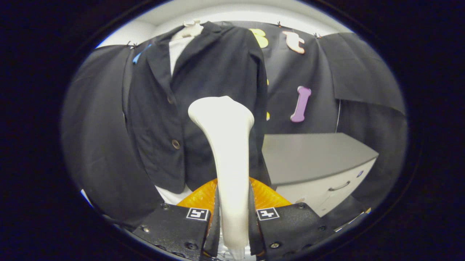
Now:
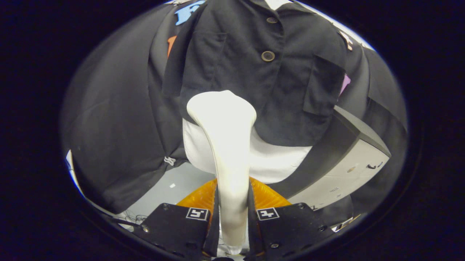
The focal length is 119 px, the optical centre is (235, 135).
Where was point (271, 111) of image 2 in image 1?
[194, 181]
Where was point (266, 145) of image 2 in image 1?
hidden
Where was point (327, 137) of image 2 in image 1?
hidden
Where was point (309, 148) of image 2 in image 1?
hidden
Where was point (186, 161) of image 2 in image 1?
hidden
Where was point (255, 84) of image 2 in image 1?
[175, 166]
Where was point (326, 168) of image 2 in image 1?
hidden
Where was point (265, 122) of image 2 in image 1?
[195, 188]
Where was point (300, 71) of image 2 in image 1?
[200, 149]
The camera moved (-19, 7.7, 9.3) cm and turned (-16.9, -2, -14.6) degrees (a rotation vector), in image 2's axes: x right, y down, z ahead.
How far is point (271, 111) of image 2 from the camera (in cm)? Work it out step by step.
In image 1: (194, 181)
Lens distortion: too large to triangulate
Depth by eye ≈ 22.1 cm
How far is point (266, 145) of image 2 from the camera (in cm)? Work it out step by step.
In image 1: hidden, so can't triangulate
Depth by eye ≈ 26.4 cm
